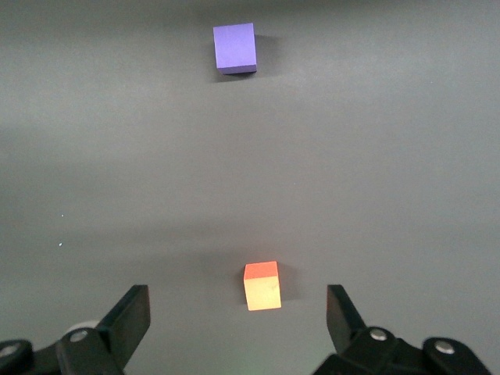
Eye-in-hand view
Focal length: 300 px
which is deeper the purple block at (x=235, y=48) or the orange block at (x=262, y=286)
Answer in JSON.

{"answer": "orange block"}

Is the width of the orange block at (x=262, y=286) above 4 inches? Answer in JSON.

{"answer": false}

